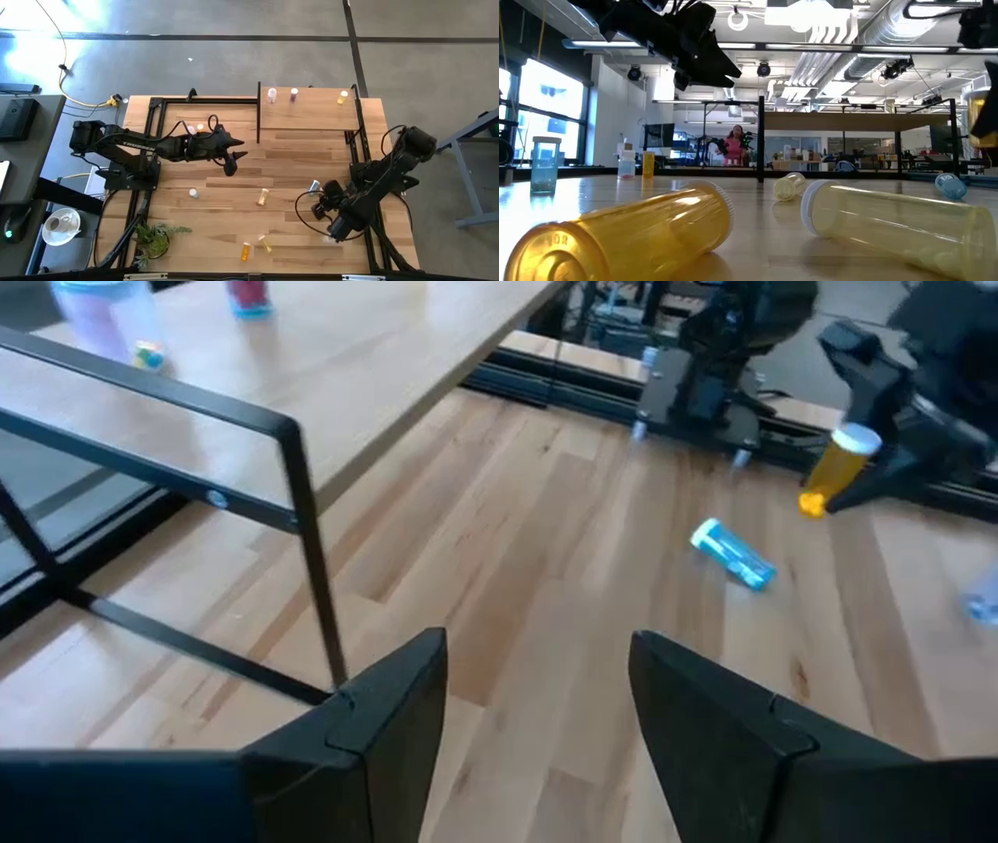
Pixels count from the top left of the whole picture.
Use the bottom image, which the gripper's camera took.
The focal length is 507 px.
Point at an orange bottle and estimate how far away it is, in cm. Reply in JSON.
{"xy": [836, 467], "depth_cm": 30.7}
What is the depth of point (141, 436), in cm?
19.8
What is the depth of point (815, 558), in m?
0.421
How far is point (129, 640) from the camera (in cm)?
29.8
